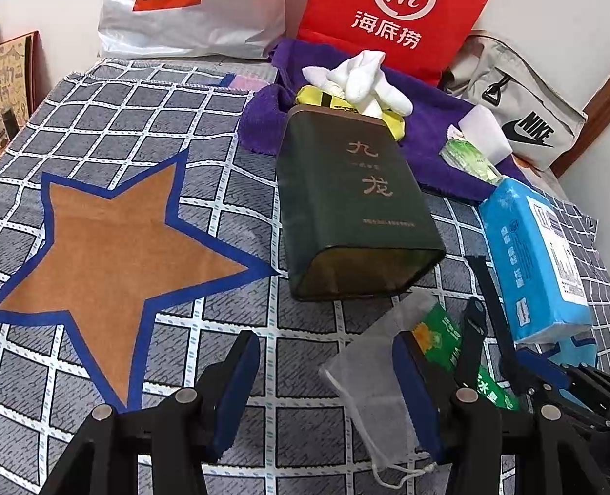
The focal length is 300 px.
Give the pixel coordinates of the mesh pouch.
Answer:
(374, 401)

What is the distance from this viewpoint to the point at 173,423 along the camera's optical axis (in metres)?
0.063

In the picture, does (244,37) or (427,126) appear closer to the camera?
(244,37)

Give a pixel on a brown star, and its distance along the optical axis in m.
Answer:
[111, 240], 0.164 m

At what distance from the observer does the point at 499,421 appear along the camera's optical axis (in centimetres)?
5.6

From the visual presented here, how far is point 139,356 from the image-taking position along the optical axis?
0.135m

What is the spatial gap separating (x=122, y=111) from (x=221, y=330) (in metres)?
0.232

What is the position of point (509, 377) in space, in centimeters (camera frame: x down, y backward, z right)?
(10.4, -18.5, 16.4)

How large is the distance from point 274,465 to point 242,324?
80 mm

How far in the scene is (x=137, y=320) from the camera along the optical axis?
0.145m

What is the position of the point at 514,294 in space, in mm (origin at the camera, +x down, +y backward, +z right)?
(41, -220, 188)

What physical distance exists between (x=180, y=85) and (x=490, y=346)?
38.9cm

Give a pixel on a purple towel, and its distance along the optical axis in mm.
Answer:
(434, 137), 346 mm

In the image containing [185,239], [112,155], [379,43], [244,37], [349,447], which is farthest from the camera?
[379,43]

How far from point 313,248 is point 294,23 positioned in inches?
15.48

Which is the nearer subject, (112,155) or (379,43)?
(112,155)

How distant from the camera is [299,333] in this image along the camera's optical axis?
168mm

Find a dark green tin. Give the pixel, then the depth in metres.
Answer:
(355, 210), 0.147 metres

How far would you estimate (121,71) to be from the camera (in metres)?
0.259

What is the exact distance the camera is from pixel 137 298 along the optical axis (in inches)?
5.98

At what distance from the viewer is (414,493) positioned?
0.127 meters
